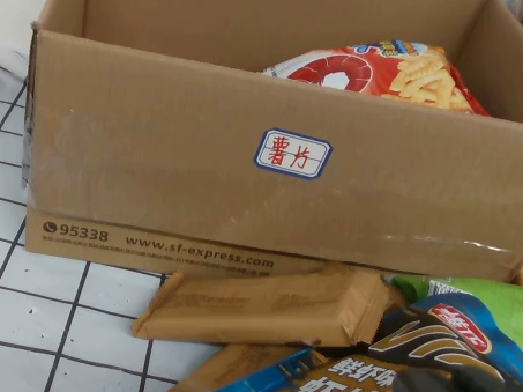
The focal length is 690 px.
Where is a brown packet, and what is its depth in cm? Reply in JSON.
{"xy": [331, 307], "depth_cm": 36.2}
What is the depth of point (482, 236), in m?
0.427
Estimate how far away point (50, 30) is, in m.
0.385
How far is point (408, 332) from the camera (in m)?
0.337
